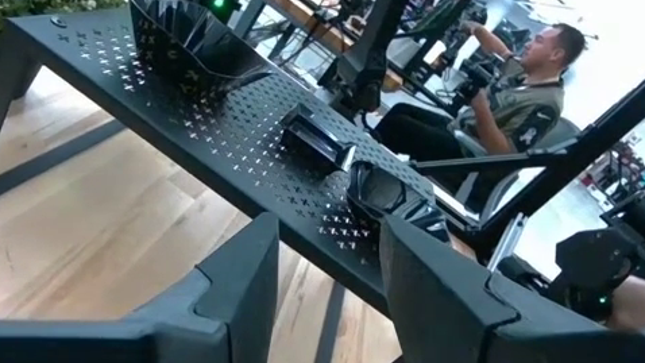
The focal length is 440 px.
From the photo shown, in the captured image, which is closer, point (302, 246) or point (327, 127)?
point (302, 246)

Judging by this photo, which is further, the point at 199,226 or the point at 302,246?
the point at 199,226

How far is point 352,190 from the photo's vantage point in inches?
11.73

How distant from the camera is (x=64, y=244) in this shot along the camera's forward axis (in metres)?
0.326

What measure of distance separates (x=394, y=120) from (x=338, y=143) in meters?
1.891

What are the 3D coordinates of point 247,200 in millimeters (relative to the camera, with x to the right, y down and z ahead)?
(-43, 11, 250)

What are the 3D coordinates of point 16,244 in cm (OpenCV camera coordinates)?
(-22.0, 4.6, 30.2)

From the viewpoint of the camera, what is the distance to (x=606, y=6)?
363.8cm

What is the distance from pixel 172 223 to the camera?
0.414 meters

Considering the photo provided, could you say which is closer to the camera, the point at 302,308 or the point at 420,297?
the point at 420,297

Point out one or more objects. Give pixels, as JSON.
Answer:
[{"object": "person", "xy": [526, 85]}]

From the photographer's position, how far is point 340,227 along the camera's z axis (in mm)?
288

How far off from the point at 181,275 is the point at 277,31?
251.5 centimetres

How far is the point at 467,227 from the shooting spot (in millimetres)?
875

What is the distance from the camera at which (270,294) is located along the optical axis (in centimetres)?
8.8

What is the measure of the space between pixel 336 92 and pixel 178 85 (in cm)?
54.3

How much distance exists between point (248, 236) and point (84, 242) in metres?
0.307

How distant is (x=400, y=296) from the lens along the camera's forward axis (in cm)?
9.5
